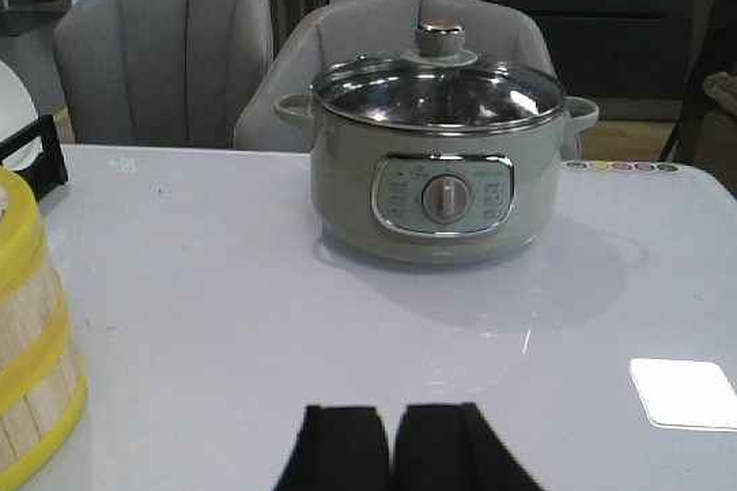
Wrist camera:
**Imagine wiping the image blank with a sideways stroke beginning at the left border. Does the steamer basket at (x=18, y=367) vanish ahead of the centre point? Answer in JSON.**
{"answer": "yes"}

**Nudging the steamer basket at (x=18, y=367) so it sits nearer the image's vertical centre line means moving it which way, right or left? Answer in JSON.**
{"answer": "right"}

